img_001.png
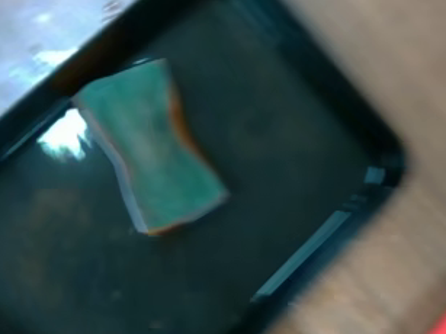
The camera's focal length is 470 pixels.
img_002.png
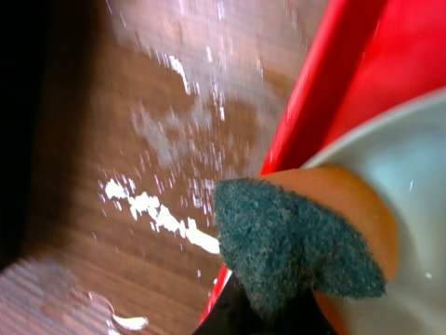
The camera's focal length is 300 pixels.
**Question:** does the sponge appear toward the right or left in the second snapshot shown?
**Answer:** right

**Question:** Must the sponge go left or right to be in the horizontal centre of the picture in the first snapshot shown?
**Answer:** right

